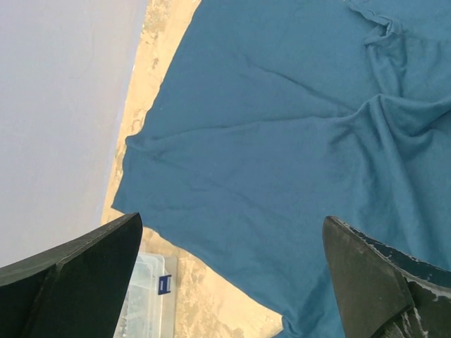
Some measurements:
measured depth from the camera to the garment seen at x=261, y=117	434 millimetres
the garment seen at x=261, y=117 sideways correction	right 29 millimetres
